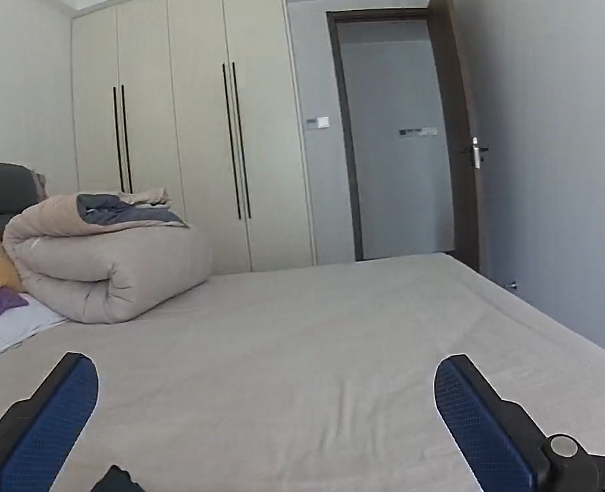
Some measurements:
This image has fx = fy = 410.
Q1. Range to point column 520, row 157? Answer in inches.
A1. 74.7 in.

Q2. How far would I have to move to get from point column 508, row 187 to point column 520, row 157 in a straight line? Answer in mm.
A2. 218 mm.

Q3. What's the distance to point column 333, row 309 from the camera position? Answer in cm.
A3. 114.4 cm.

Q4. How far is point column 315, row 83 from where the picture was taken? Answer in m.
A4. 2.631 m.

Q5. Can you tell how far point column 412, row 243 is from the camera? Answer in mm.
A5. 3687 mm.

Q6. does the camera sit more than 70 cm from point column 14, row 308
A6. Yes.

